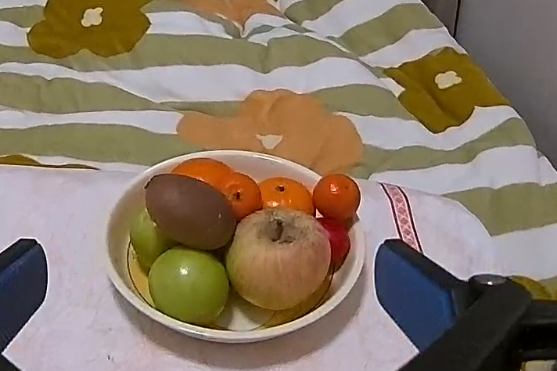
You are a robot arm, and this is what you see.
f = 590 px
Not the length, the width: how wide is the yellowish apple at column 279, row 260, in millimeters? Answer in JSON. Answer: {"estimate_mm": 71}
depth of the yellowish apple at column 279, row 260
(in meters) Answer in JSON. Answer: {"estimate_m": 0.370}
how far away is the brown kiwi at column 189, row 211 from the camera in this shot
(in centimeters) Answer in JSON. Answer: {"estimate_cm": 38.3}
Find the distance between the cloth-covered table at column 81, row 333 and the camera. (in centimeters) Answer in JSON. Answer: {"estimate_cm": 38.9}
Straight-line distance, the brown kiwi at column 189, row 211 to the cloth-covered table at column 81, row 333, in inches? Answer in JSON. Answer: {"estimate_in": 4.7}
